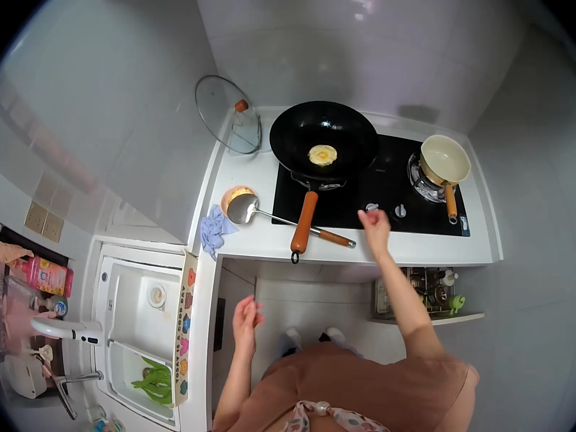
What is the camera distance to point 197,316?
1.833 feet

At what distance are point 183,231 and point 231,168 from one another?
0.283m

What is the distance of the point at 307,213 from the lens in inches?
19.35

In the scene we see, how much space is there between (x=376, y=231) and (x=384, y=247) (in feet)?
0.141

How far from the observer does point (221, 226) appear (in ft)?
2.141

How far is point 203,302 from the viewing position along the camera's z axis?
57.6cm

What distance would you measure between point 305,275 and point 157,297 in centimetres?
81.1

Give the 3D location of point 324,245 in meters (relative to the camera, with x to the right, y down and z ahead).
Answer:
(0.103, 0.083, 0.614)

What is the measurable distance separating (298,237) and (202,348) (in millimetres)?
430

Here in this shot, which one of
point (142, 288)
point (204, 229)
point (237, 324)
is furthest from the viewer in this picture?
point (142, 288)

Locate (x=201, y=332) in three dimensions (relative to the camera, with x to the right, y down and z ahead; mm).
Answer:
(-253, 331, 537)

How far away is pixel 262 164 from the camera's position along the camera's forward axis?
760 mm

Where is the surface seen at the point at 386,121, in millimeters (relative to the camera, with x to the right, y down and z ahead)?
(377, -375, 747)

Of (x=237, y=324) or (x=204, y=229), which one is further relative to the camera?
(x=204, y=229)

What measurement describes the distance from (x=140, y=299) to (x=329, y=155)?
3.180 feet

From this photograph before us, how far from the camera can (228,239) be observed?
65.6 cm

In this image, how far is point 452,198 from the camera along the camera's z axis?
51.8cm

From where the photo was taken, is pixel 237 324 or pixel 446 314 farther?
pixel 446 314

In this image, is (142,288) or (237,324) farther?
(142,288)

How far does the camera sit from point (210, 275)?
0.612m

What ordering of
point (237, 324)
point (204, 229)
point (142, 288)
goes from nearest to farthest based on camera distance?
point (237, 324), point (204, 229), point (142, 288)

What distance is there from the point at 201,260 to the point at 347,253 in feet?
1.433

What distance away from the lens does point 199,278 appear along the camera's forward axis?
611mm
